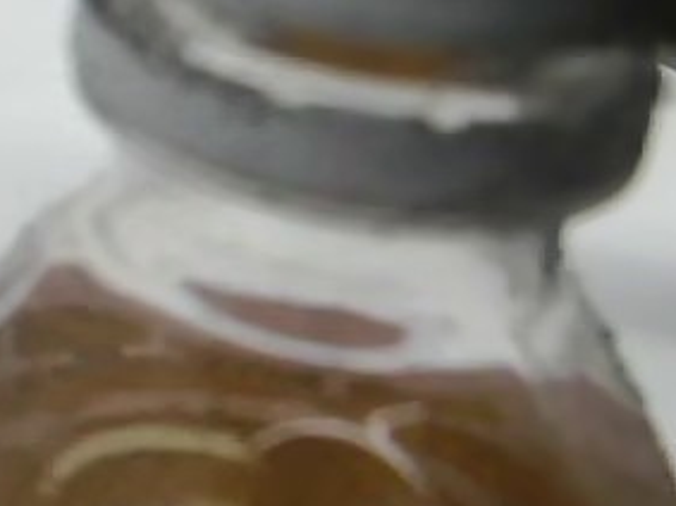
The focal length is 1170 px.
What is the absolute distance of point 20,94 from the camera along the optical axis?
0.491m

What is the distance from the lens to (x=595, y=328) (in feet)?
1.274

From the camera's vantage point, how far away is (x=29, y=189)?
422 millimetres

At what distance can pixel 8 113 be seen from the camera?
474mm

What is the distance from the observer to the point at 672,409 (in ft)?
1.178

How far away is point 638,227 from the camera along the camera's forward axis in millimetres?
461

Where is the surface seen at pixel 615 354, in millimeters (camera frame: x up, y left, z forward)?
(-31, -85, 378)

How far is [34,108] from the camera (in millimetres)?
482

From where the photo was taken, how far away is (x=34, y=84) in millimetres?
503

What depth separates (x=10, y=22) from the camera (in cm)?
56.4
